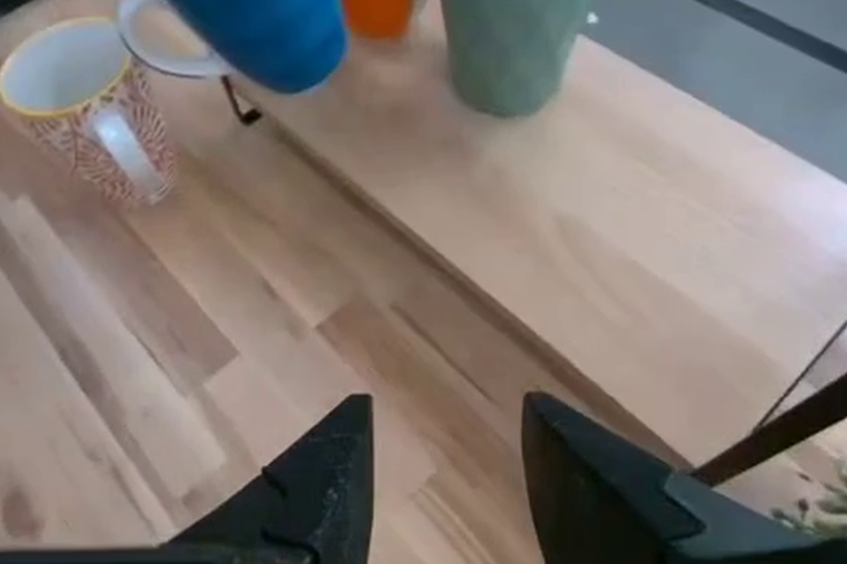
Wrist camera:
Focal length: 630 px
### To grab the teal-green mug at (513,4), should the operator jog the gripper to the left or right, as seen in the camera image?
[A] right [B] left
A

### To place a caption next to the red-and-white patterned mug at (72,79) outside the gap between the red-and-white patterned mug at (72,79) and the gripper, should it sit to the left or right of the red-and-white patterned mug at (72,79)?
[A] right [B] left
B

### For the red-and-white patterned mug at (72,79) to switch to the other side of the gripper, must it move right or left in the camera's view?
[A] left [B] right
B

### If I crop a thin strip at a time from the left side, which of the orange mug at (372,0) or the teal-green mug at (513,4) stays in the picture longer?
[A] the teal-green mug [B] the orange mug
A

